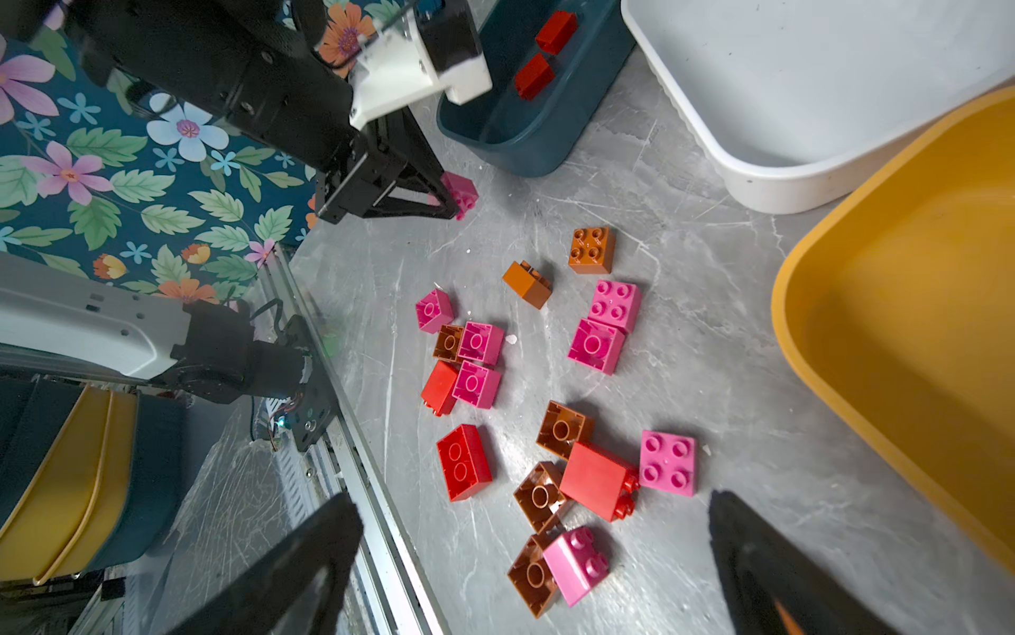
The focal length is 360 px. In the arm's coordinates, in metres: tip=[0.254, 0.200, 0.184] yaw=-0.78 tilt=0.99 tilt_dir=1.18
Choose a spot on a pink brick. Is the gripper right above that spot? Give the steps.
Pink brick: at (667, 451)
Where the gripper would land: (662, 497)
Gap right in the picture ≈ 0.011 m
Gap up in the picture ≈ 0.025 m
Picture right, in the arm's axes = (cos(yaw), sin(yaw)) = (cos(-0.78), sin(-0.78)) = (0.711, -0.703)
Picture up, in the arm's axes = (-sin(yaw), cos(yaw)) = (0.703, 0.711)
Move = gap right * picture right + gap up * picture up = 0.011 * (0.711, -0.703) + 0.025 * (0.703, 0.711) = (0.025, 0.010) m
Target = tip + move = (0.254, 0.200) + (0.025, 0.010) = (0.279, 0.210) m
Distance to move = sqrt(0.025^2 + 0.010^2) = 0.027 m
Lined up (within 0.02 m)? 0.027 >= 0.02, so no
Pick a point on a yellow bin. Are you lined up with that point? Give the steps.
Yellow bin: at (893, 296)
Where the gripper would land: (662, 497)
Gap right in the picture ≈ 0.140 m
Gap up in the picture ≈ 0.098 m
Picture right, in the arm's axes = (cos(yaw), sin(yaw)) = (cos(-0.78), sin(-0.78)) = (0.711, -0.703)
Picture up, in the arm's axes = (-sin(yaw), cos(yaw)) = (0.703, 0.711)
Move = gap right * picture right + gap up * picture up = 0.140 * (0.711, -0.703) + 0.098 * (0.703, 0.711) = (0.168, -0.029) m
Target = tip + move = (0.254, 0.200) + (0.168, -0.029) = (0.422, 0.171) m
Distance to move = sqrt(0.168^2 + (-0.029)^2) = 0.170 m
Lined up (within 0.02 m)? 0.170 >= 0.02, so no
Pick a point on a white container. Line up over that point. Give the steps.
White container: at (801, 87)
Where the gripper would land: (662, 497)
Gap right in the picture ≈ 0.139 m
Gap up in the picture ≈ 0.257 m
Picture right, in the arm's axes = (cos(yaw), sin(yaw)) = (cos(-0.78), sin(-0.78)) = (0.711, -0.703)
Picture up, in the arm's axes = (-sin(yaw), cos(yaw)) = (0.703, 0.711)
Move = gap right * picture right + gap up * picture up = 0.139 * (0.711, -0.703) + 0.257 * (0.703, 0.711) = (0.279, 0.085) m
Target = tip + move = (0.254, 0.200) + (0.279, 0.085) = (0.533, 0.285) m
Distance to move = sqrt(0.279^2 + 0.085^2) = 0.292 m
Already lined up (within 0.02 m)? 0.292 >= 0.02, so no
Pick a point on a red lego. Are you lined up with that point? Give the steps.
Red lego: at (460, 448)
Where the gripper would land: (662, 497)
Gap right in the picture ≈ -0.154 m
Gap up in the picture ≈ 0.031 m
Picture right, in the arm's axes = (cos(yaw), sin(yaw)) = (cos(-0.78), sin(-0.78)) = (0.711, -0.703)
Picture up, in the arm's axes = (-sin(yaw), cos(yaw)) = (0.703, 0.711)
Move = gap right * picture right + gap up * picture up = -0.154 * (0.711, -0.703) + 0.031 * (0.703, 0.711) = (-0.088, 0.130) m
Target = tip + move = (0.254, 0.200) + (-0.088, 0.130) = (0.166, 0.330) m
Distance to move = sqrt((-0.088)^2 + 0.130^2) = 0.157 m
Lined up (within 0.02 m)? 0.157 >= 0.02, so no
